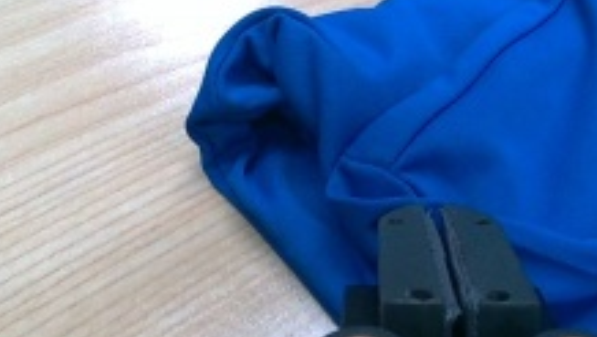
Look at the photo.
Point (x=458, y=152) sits 12 cm from the camera.
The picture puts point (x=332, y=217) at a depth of 11 cm.
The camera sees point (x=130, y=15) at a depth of 18 cm.
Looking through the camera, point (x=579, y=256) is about 9 cm away.
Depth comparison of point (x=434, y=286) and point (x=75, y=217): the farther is point (x=75, y=217).
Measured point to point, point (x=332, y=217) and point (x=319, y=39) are 4 cm apart.
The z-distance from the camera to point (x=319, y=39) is 13 cm.
